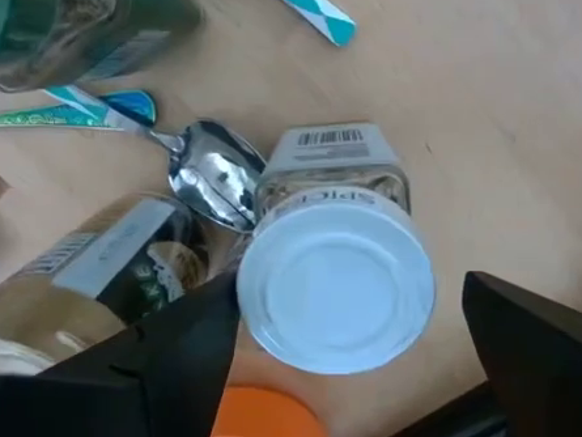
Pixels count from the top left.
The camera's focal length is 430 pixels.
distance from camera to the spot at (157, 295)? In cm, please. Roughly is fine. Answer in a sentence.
The spot at (157, 295) has a depth from the camera of 15 cm.
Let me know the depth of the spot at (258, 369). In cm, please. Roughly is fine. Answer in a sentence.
From the viewpoint of this photo, the spot at (258, 369) is 24 cm away.
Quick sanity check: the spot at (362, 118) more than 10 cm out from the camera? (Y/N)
Y
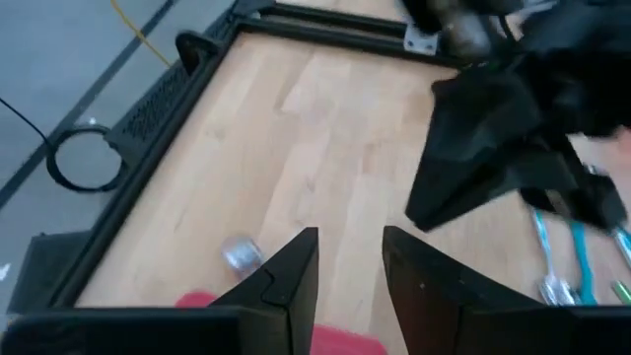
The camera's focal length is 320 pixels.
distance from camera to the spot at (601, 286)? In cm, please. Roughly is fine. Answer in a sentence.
The spot at (601, 286) has a depth from the camera of 34 cm.
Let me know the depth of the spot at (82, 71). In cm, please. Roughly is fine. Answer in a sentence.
From the viewpoint of this photo, the spot at (82, 71) is 179 cm away.
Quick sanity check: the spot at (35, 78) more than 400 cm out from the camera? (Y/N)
N
